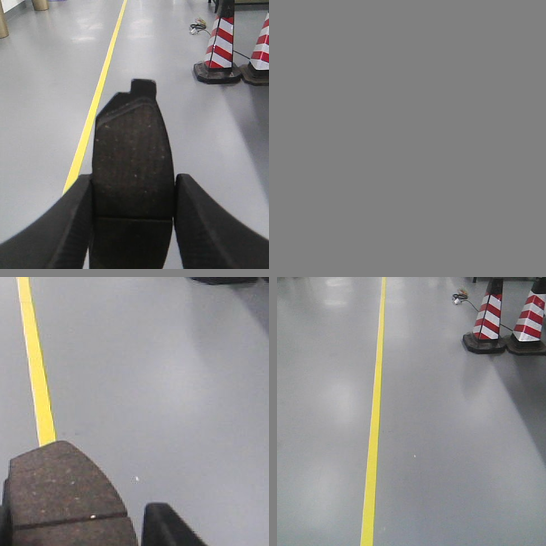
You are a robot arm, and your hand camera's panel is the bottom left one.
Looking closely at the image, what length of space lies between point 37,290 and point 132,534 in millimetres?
2227

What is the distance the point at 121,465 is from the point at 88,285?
1.160 metres

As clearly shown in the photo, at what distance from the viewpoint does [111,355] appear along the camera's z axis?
6.253 ft

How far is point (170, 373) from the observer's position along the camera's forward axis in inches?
73.41

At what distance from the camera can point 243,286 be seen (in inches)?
97.11

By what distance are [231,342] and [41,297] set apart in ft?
2.812

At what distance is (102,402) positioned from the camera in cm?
168.7

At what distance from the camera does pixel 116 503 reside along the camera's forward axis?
141mm

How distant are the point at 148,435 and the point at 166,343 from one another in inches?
21.80

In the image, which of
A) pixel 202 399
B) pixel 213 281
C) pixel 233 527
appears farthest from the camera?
pixel 213 281

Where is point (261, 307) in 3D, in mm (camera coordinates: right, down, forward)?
(577, -475, 2325)

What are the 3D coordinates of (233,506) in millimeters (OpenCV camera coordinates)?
(276, 271, 1420)

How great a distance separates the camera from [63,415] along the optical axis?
161.3 centimetres

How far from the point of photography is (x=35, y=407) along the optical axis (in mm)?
1618

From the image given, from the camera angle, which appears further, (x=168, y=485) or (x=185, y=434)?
(x=185, y=434)

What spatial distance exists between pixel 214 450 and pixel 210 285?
3.757 feet

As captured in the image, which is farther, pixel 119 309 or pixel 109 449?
pixel 119 309

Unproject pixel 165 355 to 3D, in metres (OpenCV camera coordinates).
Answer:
(0.119, -0.222, 1.948)

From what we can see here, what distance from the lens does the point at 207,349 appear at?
2012 millimetres

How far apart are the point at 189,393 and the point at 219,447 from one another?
268 millimetres

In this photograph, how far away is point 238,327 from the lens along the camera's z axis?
2.169 meters

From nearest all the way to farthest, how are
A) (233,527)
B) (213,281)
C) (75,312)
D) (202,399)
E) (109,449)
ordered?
(233,527) < (109,449) < (202,399) < (75,312) < (213,281)

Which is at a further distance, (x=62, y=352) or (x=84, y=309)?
(x=84, y=309)
